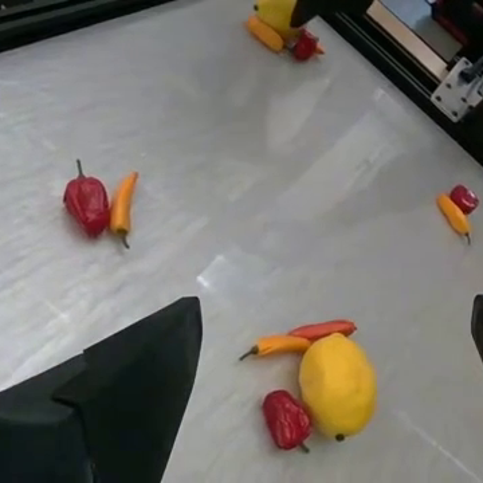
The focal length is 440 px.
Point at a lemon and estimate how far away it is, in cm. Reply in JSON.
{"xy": [337, 373], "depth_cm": 28.4}
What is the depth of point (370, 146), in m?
0.498
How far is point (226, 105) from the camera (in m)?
0.419
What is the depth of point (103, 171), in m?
0.323
